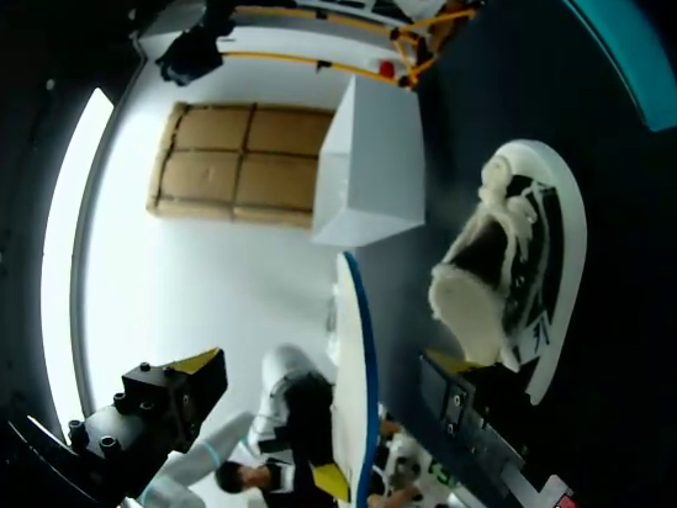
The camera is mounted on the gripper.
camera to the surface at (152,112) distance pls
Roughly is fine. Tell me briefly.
Approximately 55 in.
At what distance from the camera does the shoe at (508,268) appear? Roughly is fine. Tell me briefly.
6 in, roughly.
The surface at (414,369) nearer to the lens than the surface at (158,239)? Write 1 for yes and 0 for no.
1
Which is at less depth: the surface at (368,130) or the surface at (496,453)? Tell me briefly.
The closer one is the surface at (496,453).
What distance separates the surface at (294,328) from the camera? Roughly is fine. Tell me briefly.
I'd say 62 in.
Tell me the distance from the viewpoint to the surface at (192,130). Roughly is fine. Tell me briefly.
The camera is 55 in from the surface at (192,130).
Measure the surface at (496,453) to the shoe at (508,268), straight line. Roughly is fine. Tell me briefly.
That's roughly 5 in.
